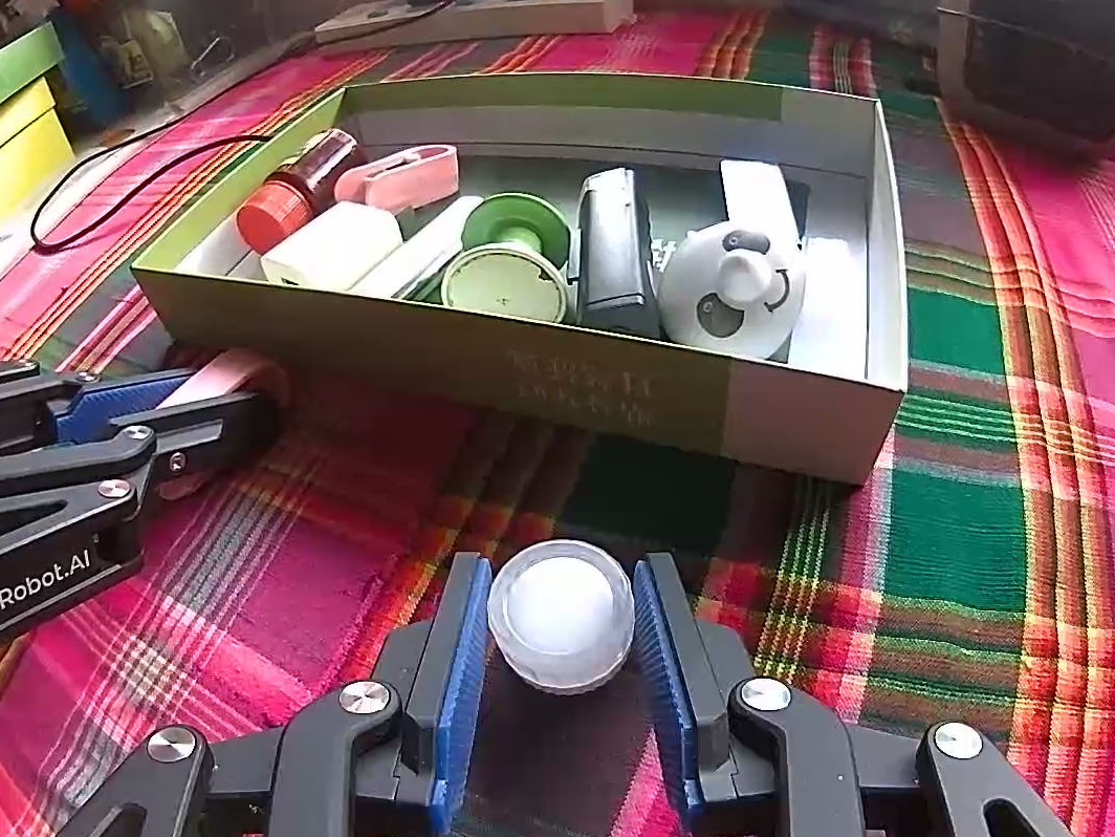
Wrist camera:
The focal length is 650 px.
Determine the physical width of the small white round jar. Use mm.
27 mm.

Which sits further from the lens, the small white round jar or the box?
The box.

